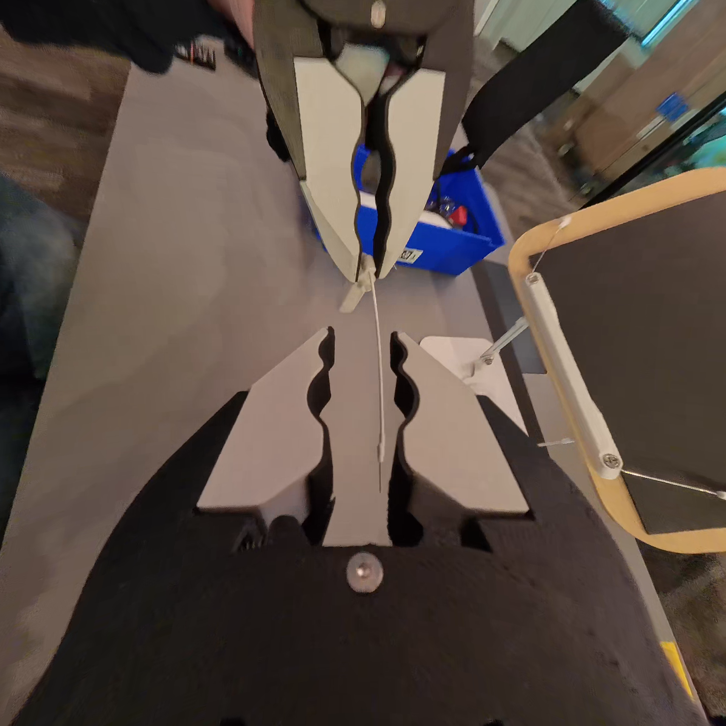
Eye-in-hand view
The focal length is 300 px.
The z-distance from the camera to the spot at <441, 153> is 5.9 inches.
Of the spot at <225, 190> and the spot at <193, 49>, the more remote from the camera is the spot at <193, 49>.
The distance between the camera and the spot at <30, 160> comes out to 39.8 inches.
Of the pair the spot at <521, 286> and the spot at <118, 430>, the one farther out is the spot at <521, 286>.
From the viewpoint of this photo, the spot at <305, 16> is 4.5 inches away.
